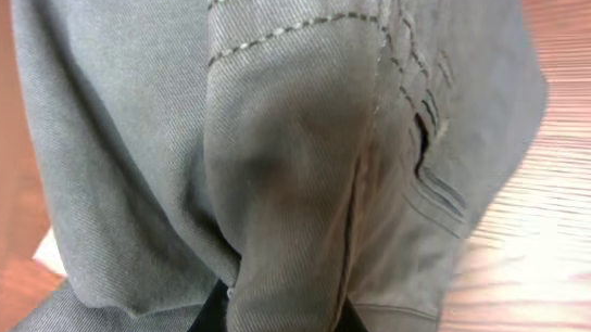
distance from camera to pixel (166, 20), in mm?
86
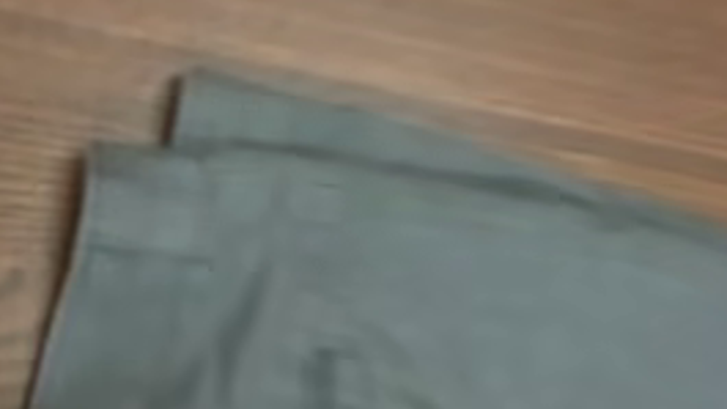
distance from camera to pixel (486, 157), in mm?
356
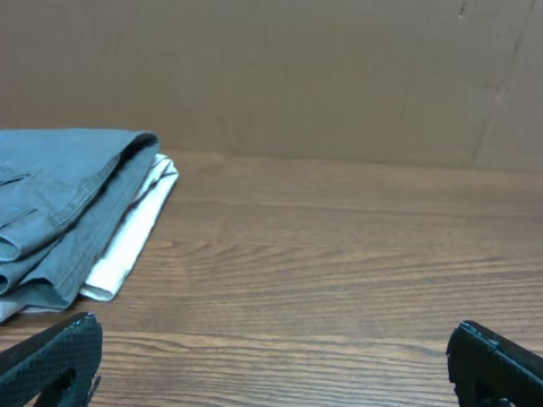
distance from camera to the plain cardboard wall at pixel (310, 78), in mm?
551
